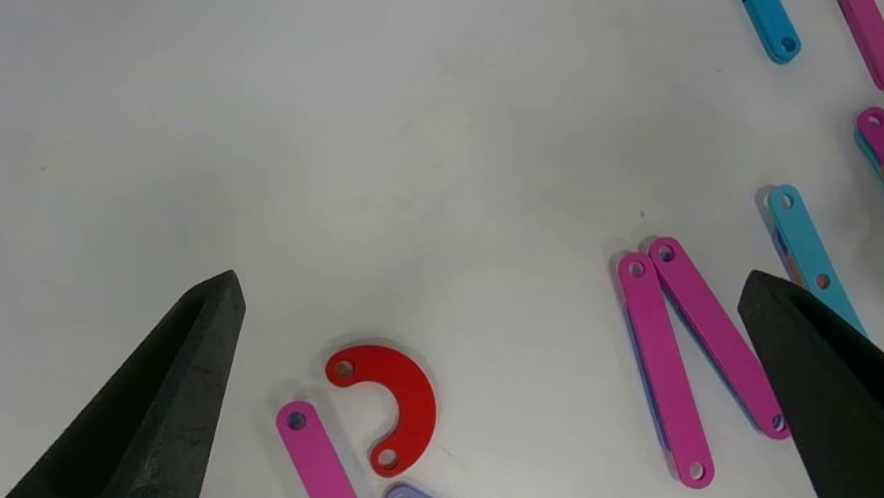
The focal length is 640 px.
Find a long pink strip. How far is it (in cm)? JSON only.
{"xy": [694, 298], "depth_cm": 35.1}
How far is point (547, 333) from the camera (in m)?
0.35
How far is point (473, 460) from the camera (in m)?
0.33
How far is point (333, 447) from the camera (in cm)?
32.3
